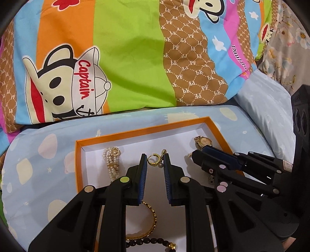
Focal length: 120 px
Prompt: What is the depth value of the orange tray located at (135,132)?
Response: Estimated at 15.7 centimetres.

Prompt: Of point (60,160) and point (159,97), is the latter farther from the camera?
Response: yes

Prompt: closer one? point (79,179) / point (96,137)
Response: Closer: point (79,179)

